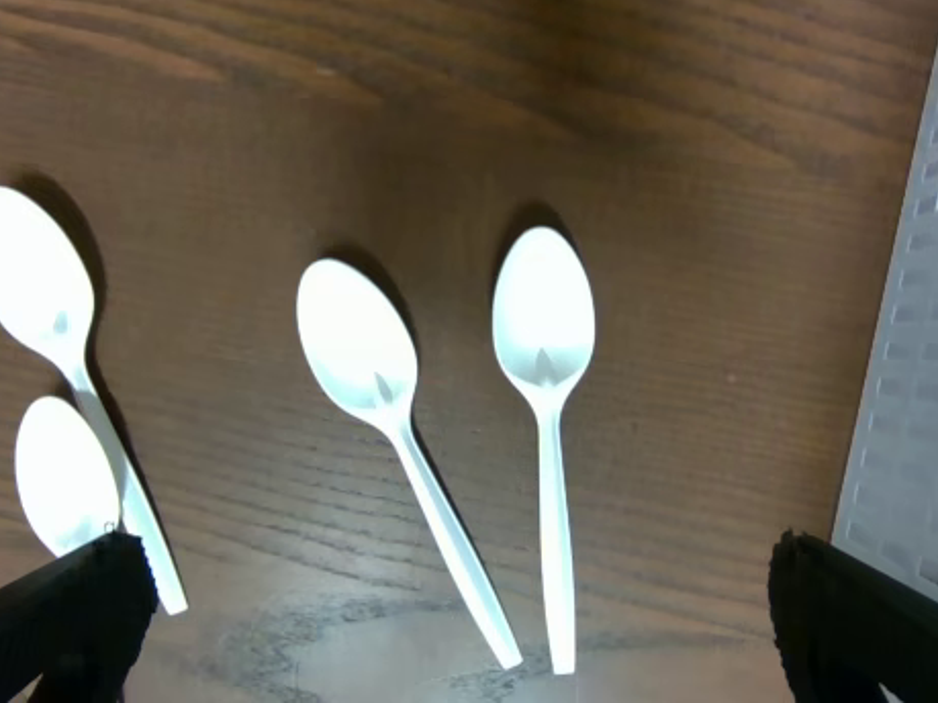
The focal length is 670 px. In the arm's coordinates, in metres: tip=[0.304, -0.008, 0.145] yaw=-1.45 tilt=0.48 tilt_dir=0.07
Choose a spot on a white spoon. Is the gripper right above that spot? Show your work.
White spoon: at (64, 469)
Spot straight below the gripper: (438, 435)
Gap right in the picture ≈ -0.136 m
Gap up in the picture ≈ -0.013 m
Picture right, in the arm's axes = (cos(yaw), sin(yaw)) = (cos(-1.45), sin(-1.45)) = (0.121, -0.993)
Picture up, in the arm's axes = (-sin(yaw), cos(yaw)) = (0.993, 0.121)
Move = gap right * picture right + gap up * picture up = -0.136 * (0.121, -0.993) + (-0.013) * (0.993, 0.121) = (-0.029, 0.133) m
Goal = tip + move = (0.304, -0.008) + (-0.029, 0.133) = (0.275, 0.125) m
Length of the move = sqrt((-0.029)^2 + 0.133^2) = 0.136 m
Lined up (within 0.02 m)? 0.136 >= 0.02, so no
